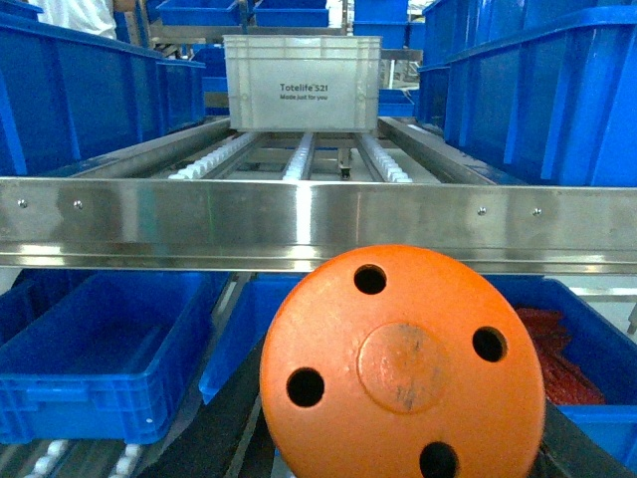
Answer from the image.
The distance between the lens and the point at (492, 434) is six centimetres.
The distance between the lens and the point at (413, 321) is seven centimetres.
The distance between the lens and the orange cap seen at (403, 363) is six centimetres.
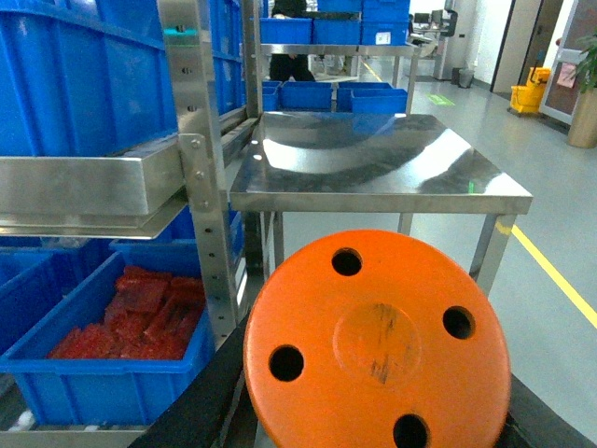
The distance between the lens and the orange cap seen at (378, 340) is six centimetres.
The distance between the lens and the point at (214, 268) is sixty-seven centimetres.
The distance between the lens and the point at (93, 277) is ninety-six centimetres.
